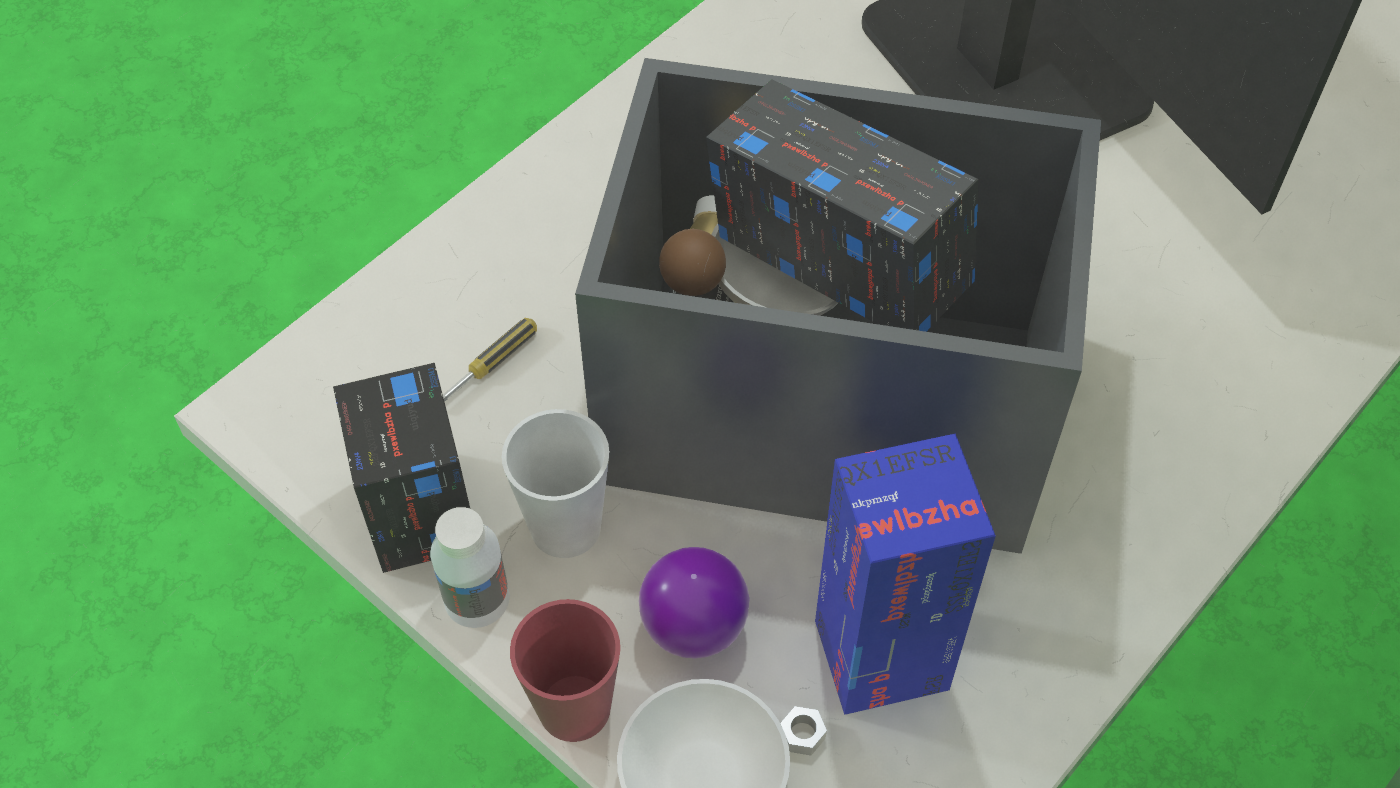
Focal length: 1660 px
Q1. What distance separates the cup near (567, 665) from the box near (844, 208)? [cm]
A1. Estimated: 35 cm.

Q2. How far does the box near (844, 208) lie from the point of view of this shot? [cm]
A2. 98 cm.

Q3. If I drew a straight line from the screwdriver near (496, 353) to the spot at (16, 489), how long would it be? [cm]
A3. Approximately 108 cm.

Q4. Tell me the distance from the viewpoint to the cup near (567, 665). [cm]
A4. About 107 cm.

